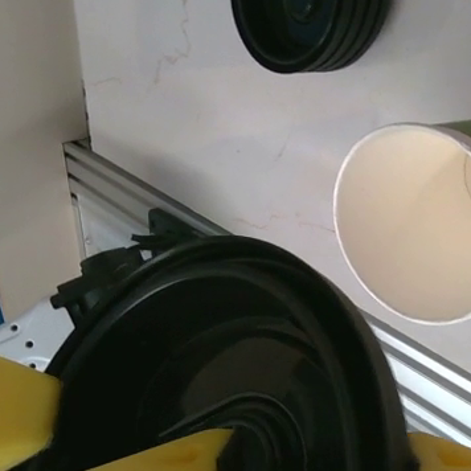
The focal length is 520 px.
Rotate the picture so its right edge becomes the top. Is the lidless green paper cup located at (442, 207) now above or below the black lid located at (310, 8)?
Above
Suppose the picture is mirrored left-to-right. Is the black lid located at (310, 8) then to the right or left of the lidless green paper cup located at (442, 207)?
Right
